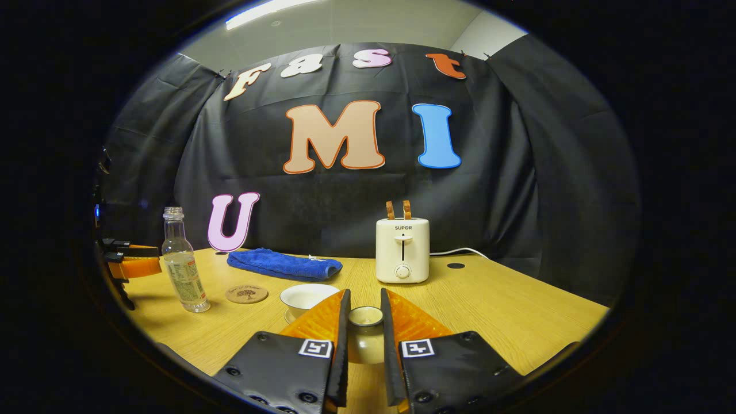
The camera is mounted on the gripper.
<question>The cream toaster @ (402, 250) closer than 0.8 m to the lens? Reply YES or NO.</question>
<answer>YES</answer>
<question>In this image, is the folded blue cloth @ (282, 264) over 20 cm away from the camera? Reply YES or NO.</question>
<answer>YES</answer>
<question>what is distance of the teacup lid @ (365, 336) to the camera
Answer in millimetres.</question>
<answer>85 mm or so.</answer>
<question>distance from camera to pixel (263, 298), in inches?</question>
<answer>I'd estimate 11.6 in.</answer>
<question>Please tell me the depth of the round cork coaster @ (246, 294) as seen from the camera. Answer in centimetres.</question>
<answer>I'd say 29.8 cm.</answer>
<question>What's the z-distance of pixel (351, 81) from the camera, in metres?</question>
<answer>0.672 m.</answer>
